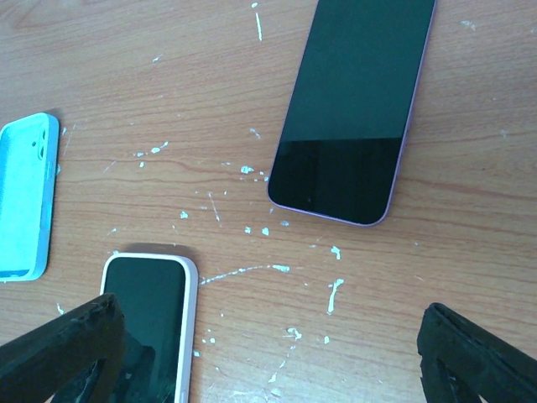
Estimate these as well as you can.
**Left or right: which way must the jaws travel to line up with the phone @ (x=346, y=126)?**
Should be right.

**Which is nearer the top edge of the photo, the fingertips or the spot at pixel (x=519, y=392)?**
The fingertips are nearer the top of the photo than the spot at pixel (x=519, y=392).

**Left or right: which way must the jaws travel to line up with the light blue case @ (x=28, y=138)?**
Should be left.

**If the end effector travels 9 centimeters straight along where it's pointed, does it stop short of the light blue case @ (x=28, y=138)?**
Yes

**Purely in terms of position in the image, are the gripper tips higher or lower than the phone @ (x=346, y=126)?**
In the image, the gripper tips appear lower than the phone @ (x=346, y=126).

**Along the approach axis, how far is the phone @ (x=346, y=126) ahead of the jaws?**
The phone @ (x=346, y=126): 4.7 inches.

